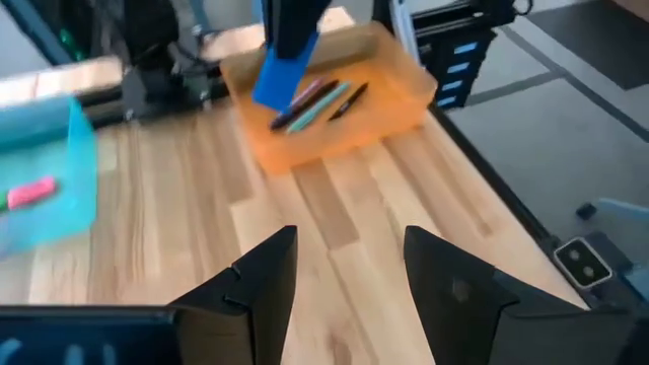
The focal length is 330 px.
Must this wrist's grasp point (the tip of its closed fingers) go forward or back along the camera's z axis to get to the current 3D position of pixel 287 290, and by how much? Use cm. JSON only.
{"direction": "back", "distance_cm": 2.1}

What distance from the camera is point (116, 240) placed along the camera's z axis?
1.256ft

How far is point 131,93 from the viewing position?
1.624 ft

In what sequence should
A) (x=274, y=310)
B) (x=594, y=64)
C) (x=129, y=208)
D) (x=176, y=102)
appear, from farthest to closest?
(x=594, y=64), (x=176, y=102), (x=129, y=208), (x=274, y=310)

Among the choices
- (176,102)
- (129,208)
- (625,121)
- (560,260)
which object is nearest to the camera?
(560,260)

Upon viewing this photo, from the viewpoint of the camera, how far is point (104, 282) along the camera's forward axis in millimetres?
355

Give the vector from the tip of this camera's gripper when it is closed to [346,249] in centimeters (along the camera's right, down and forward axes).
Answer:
(1.2, 5.3, 26.1)

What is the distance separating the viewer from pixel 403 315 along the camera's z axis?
1.078ft

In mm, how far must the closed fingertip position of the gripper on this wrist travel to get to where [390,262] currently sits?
267

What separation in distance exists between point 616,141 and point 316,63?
5.794 feet

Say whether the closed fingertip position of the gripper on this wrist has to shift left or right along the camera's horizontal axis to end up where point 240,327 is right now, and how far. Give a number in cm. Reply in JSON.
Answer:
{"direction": "left", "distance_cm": 2.4}

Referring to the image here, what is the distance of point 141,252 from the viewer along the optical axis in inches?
14.71

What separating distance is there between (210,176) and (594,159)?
1778 millimetres

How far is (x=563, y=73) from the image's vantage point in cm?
187.9

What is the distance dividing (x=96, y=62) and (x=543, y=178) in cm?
164.6

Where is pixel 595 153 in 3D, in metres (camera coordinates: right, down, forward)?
(1.273, -0.152, 1.537)

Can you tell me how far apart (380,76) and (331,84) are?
0.272 ft

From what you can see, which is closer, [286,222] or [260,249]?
[260,249]

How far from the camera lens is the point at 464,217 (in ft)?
1.28

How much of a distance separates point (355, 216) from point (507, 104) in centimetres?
170.0

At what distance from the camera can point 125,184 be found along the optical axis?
43.0 cm

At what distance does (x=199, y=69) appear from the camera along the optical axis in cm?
51.5

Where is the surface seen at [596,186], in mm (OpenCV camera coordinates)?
(1191, 1, 1433)

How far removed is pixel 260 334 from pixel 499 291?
1.90 inches

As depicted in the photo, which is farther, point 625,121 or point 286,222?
point 625,121

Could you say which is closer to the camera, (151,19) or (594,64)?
(151,19)

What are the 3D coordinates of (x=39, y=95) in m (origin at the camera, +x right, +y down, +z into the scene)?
(-0.475, -0.148, 0.536)
